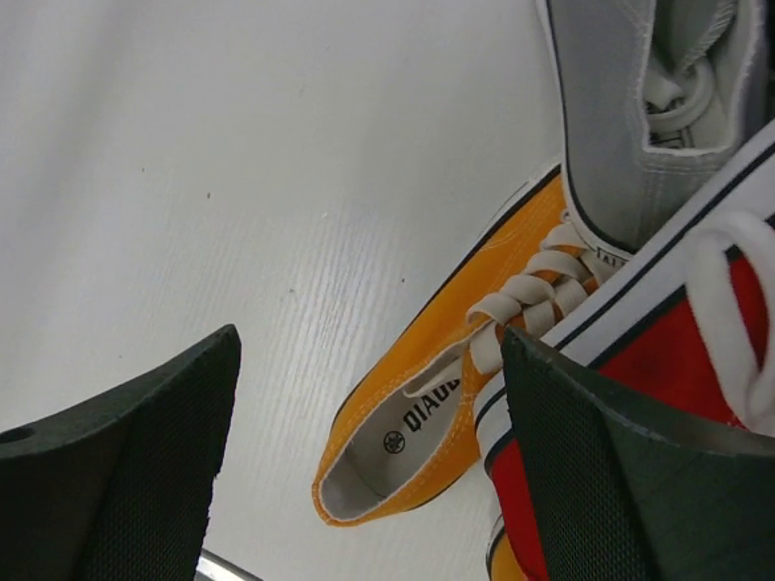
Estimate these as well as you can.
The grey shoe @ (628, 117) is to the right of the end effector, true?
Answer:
yes
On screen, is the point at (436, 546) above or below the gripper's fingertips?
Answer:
below
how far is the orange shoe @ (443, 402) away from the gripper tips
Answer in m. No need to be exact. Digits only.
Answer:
0.13
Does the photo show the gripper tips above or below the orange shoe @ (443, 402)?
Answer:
above
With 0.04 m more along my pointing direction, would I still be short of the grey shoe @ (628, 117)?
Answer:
yes
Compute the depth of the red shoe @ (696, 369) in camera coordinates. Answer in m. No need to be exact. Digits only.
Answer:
0.14
